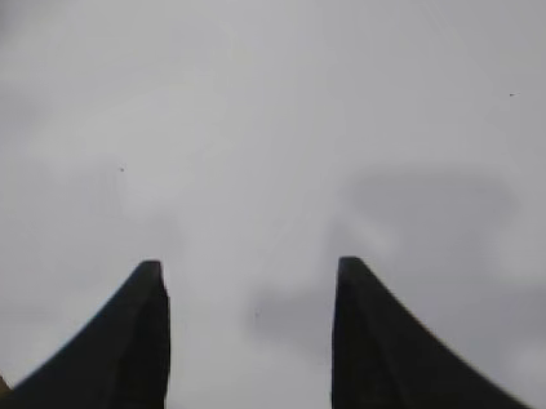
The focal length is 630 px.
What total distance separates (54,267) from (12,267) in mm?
23

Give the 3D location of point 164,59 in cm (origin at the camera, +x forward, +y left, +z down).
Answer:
(41.8, 7.3, -9.7)

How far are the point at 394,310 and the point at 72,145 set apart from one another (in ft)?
1.054

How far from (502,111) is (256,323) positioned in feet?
0.695

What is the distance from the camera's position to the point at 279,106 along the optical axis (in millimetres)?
404

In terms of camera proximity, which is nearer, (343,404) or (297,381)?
(343,404)

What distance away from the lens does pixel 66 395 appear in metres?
0.075

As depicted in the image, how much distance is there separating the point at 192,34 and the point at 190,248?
0.163 m

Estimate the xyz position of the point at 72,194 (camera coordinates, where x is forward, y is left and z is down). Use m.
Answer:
(0.365, 0.116, -0.006)

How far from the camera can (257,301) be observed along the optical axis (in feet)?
1.112

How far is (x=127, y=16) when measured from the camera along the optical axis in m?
0.436

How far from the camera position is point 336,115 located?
40.2 centimetres

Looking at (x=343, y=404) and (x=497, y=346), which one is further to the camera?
(x=497, y=346)

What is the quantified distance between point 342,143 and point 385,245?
0.071 metres

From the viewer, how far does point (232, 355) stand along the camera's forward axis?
1.064 feet

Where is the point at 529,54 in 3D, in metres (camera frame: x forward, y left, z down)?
(0.434, -0.174, -0.102)

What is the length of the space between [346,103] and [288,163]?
0.198 feet

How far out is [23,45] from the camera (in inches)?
16.49

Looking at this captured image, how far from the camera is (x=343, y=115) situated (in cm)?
40.2

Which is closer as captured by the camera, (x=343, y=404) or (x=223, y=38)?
(x=343, y=404)

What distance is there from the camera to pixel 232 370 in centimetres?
32.0
